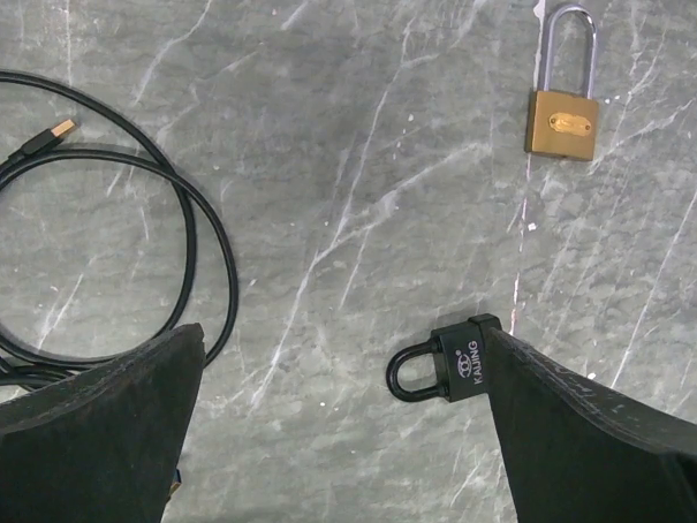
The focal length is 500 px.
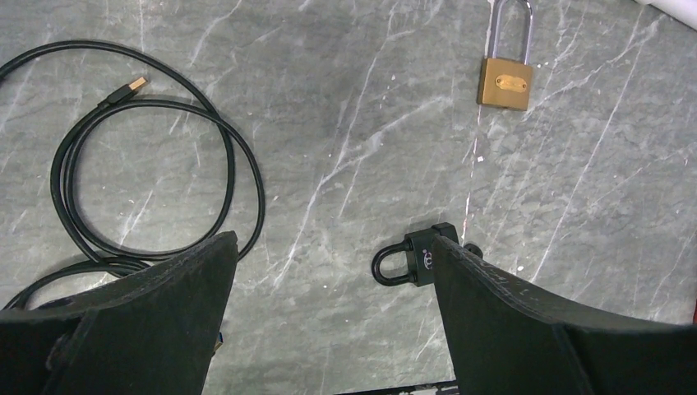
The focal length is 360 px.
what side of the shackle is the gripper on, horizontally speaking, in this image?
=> left
